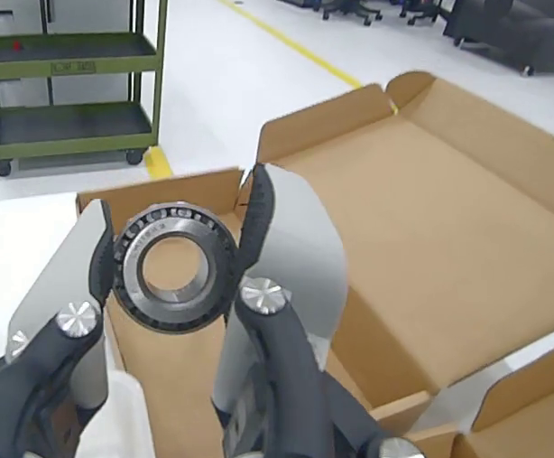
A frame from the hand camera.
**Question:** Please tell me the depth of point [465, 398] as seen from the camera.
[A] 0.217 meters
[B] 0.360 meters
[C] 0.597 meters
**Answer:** [B]

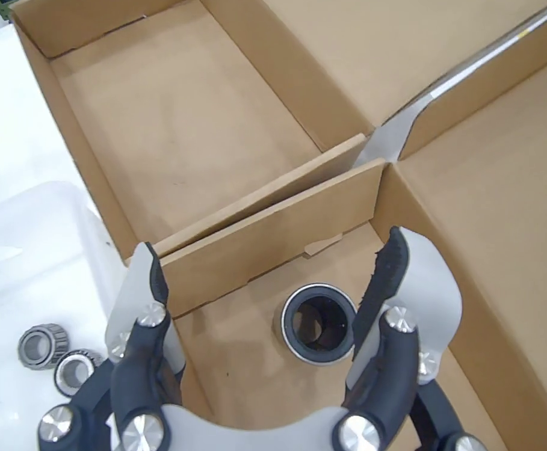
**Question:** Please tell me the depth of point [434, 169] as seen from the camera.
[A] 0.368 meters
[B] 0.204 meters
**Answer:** [B]

